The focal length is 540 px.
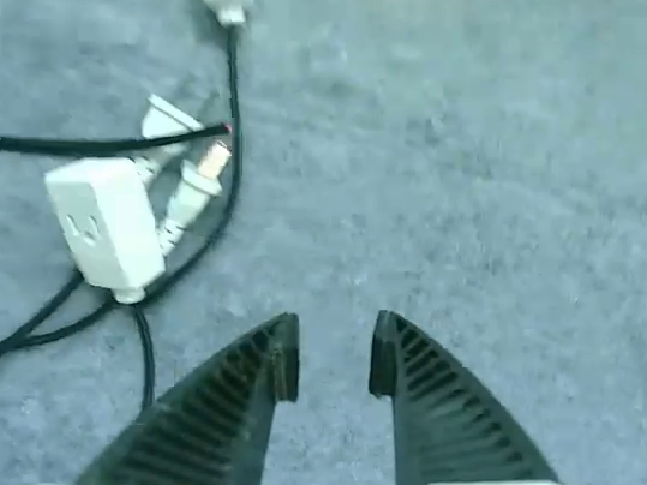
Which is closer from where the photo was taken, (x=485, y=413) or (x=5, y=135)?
(x=485, y=413)

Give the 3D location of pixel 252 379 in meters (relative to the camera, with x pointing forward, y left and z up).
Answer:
(0.106, 0.014, -0.027)

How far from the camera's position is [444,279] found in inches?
9.52

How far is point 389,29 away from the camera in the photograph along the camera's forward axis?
0.236 meters

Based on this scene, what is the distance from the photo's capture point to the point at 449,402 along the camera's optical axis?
9.8cm

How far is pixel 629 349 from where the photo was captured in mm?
251

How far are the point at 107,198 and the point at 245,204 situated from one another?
0.194ft

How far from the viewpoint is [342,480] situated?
24.2 centimetres

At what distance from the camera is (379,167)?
0.779 ft

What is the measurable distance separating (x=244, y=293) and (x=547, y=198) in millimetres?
143

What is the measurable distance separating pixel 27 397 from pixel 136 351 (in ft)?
0.156

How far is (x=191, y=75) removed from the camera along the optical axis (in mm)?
230

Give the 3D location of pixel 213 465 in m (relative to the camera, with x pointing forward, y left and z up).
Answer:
(0.085, 0.017, -0.034)

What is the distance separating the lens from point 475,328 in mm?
244

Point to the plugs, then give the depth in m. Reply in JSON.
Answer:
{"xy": [190, 178], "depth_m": 0.217}

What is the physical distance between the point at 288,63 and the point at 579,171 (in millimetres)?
140

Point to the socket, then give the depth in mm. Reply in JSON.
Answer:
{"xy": [99, 234], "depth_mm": 199}
